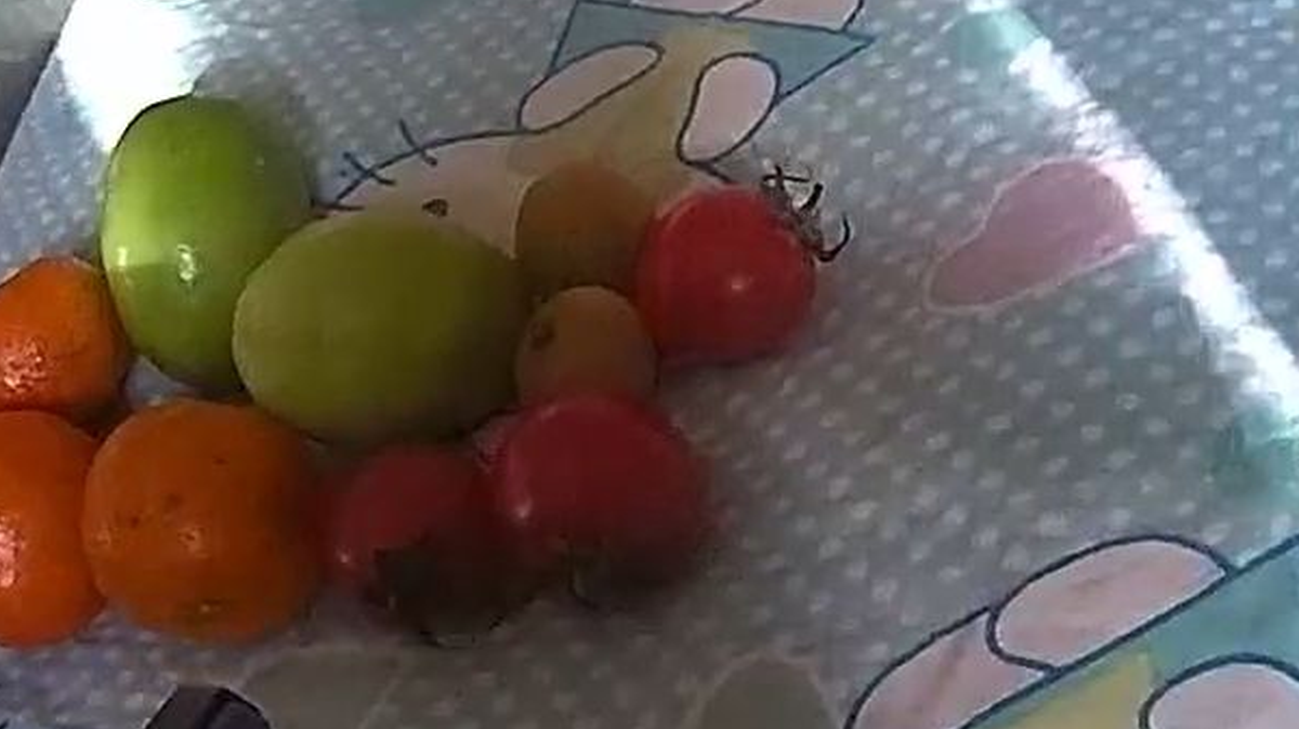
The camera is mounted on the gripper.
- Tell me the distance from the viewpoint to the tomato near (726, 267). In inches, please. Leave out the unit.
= 8.0
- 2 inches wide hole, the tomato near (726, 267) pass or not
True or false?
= True.
